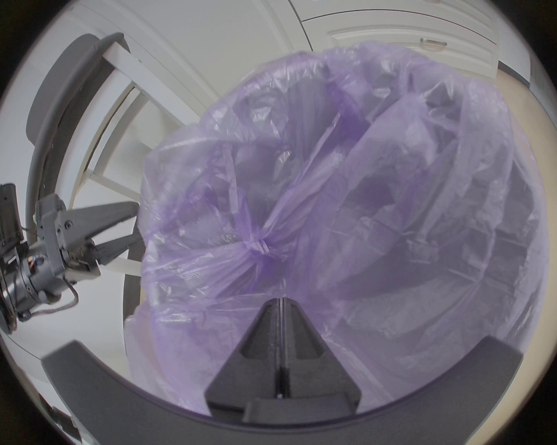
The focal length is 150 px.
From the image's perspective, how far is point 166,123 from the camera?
45.9 cm

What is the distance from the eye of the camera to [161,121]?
17.40 inches

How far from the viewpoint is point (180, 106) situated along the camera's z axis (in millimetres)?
160

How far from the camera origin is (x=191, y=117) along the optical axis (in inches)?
7.18

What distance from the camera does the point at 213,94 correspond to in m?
0.389
